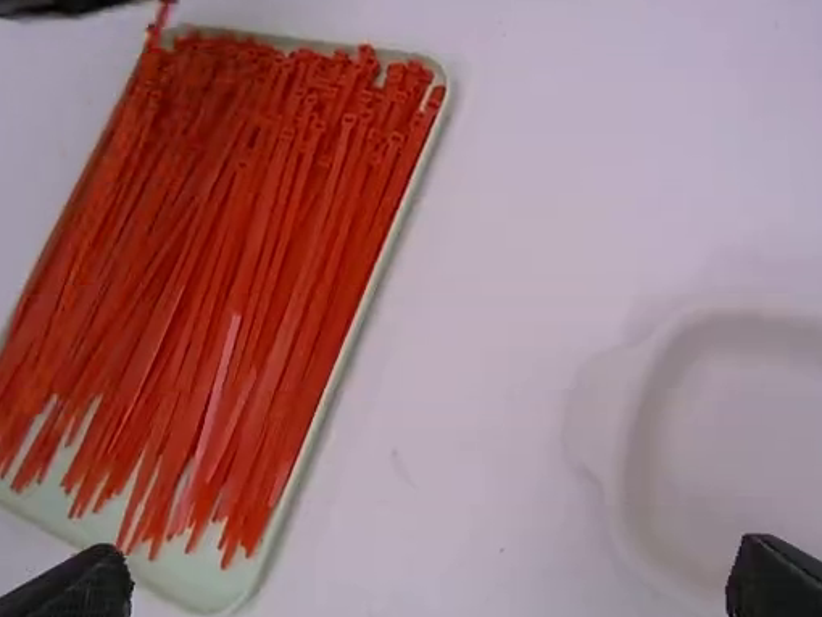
1. Along the approach axis, how far is the white container near (619, 418) ahead of the jaws (cm)? No need to be exact.
Approx. 18 cm.
2. What's the sideways correction so the jaws line up with the white container near (619, 418) (cm)? No need to be exact.
9 cm right, more or less.
